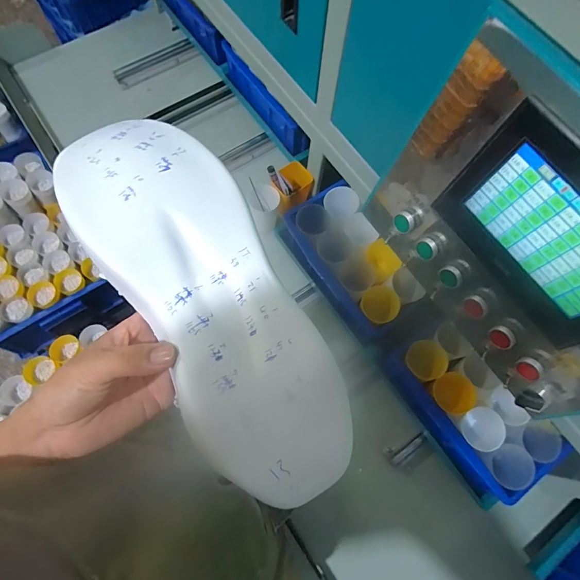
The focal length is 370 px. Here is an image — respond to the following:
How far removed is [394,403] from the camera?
71.3 centimetres

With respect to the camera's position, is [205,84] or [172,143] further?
[205,84]

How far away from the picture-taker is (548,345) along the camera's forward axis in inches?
15.82

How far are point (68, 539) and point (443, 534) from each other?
67.5cm

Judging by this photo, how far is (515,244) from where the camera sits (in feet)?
1.21

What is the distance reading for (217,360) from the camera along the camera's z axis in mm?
237

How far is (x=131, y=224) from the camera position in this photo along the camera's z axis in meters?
0.26

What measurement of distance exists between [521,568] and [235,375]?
0.73 metres

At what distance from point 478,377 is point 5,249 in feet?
3.48

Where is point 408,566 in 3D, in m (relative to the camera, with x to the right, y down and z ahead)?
(0.207, 0.483, 0.653)

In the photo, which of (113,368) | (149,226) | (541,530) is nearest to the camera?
(113,368)

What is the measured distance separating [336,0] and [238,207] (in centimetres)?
35.9

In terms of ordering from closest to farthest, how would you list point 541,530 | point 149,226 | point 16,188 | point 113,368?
point 113,368, point 149,226, point 541,530, point 16,188

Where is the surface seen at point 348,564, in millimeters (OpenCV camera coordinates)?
(100, 472, 642)

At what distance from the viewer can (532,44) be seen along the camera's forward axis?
292mm

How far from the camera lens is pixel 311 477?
9.15 inches

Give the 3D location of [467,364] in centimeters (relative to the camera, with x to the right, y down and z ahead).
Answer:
(28.8, 12.1, 60.6)

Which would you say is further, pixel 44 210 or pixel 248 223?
pixel 44 210

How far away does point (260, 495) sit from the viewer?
0.736 ft

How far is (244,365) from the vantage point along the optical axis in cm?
23.8

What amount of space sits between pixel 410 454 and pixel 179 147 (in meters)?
0.64

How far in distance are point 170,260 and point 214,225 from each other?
4.0 cm

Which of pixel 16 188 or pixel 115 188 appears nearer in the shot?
pixel 115 188
